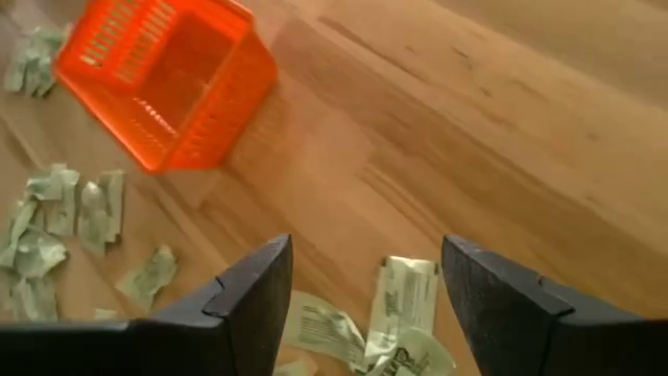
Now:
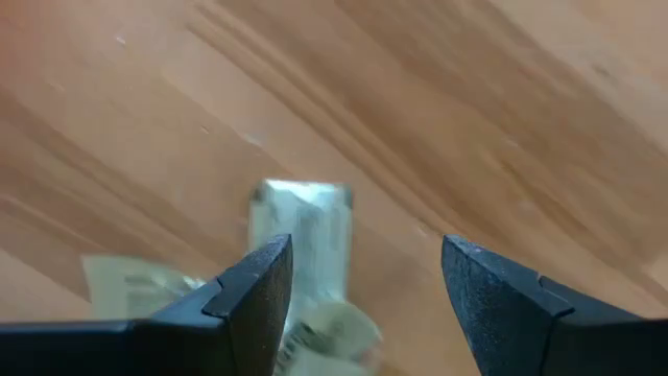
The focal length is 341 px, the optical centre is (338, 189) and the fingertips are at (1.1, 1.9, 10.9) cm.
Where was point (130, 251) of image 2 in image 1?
[311, 290]
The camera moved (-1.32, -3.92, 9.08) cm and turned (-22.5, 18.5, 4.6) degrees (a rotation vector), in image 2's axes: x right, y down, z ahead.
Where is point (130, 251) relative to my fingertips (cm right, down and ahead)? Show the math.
Same point in image 1: (311, 290)
Lens distortion: small
Corrected for the turn = (311, 290) rotated by (22.5, -18.5, -4.6) degrees = (199, 161)
Shift in y = 161 − 251 = -90 px
Pixels from centre = 161 − 189 = -28 px
Depth = (focal length × move down − pixels from centre × move ahead) ÷ shift = (341 × (-3.92) − (-28) × 9.08) ÷ (-90) = (-1336.72 − (-254.24)) ÷ (-90) = -1082.48 ÷ (-90) = 12.0 cm
Right of the camera = (x − centre x) × depth ÷ focal length = (130 − 338) × 12.0 ÷ 341 = -7.3 cm
Down from the camera = (y − centre y) × depth ÷ focal length = (251 − 189) × 12.0 ÷ 341 = 2.2 cm
From the fingertips = (right, down, depth) − fingertips = (-7.3, 2.2, 12.0) − (1.1, 1.9, 10.9) = (-8.4, 0.3, 1.1) cm
Between the fingers? no
